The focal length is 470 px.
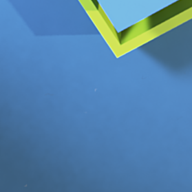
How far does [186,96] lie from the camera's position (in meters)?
0.30

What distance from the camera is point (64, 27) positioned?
28.1 cm

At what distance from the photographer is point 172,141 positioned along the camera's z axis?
0.32 m

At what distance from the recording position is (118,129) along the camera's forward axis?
0.32 meters

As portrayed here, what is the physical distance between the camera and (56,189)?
348mm

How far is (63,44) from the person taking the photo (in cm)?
28.7
